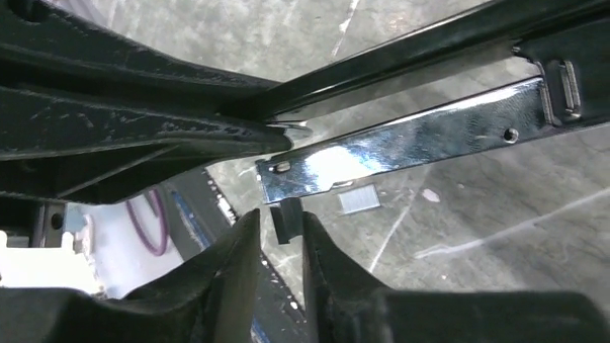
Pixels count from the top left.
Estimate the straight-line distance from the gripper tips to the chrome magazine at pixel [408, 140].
62 mm.
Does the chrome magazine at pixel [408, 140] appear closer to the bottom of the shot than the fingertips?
No.
